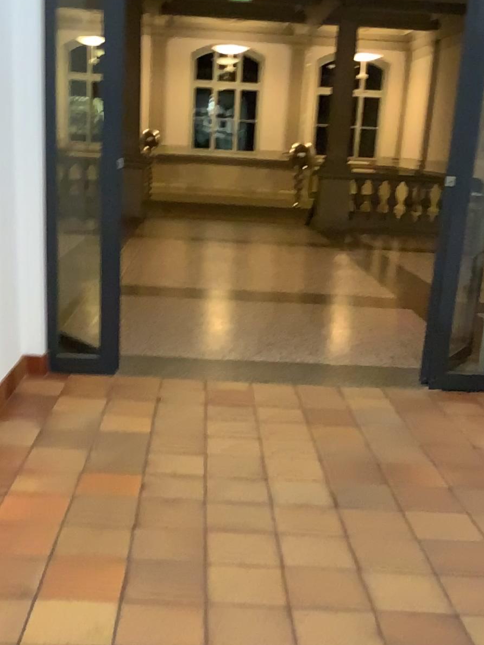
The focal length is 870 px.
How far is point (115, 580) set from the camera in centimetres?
264

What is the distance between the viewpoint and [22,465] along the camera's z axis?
3487mm

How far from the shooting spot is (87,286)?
4912 millimetres

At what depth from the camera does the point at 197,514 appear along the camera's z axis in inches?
123

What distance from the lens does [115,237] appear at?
4.84 meters

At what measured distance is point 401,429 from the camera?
4.24 metres

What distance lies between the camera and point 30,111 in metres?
4.55

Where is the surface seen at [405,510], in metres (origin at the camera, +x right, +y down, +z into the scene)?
(0.63, 0.72, 3.29)

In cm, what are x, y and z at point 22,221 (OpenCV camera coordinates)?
(-114, -52, 454)

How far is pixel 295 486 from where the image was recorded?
11.3 feet

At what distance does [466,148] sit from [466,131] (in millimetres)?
86

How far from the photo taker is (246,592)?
2614 millimetres

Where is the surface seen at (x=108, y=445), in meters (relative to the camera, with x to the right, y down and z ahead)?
(-0.59, 0.54, 3.79)
